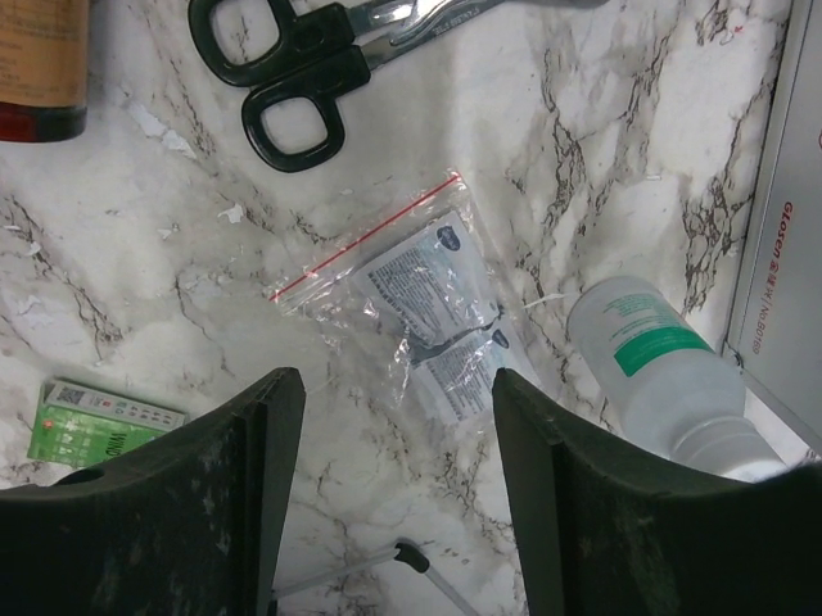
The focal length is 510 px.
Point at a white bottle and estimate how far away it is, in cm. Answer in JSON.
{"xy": [674, 394], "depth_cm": 17.2}
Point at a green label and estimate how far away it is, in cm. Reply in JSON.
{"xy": [655, 343], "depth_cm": 18.7}
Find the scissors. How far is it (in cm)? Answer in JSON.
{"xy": [315, 63], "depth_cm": 16.5}
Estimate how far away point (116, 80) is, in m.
0.164
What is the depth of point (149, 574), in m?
0.064
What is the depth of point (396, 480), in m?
0.282
